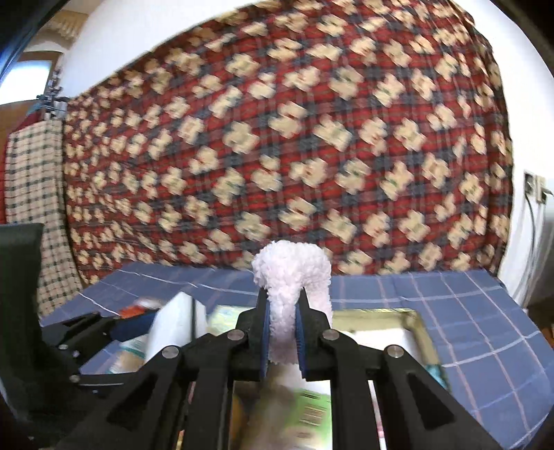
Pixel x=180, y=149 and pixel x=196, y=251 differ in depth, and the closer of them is pixel x=180, y=149.
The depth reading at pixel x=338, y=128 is 386 millimeters.
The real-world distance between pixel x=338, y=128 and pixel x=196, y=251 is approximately 463 millimeters.
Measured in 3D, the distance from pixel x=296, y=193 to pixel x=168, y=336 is 381 millimeters.
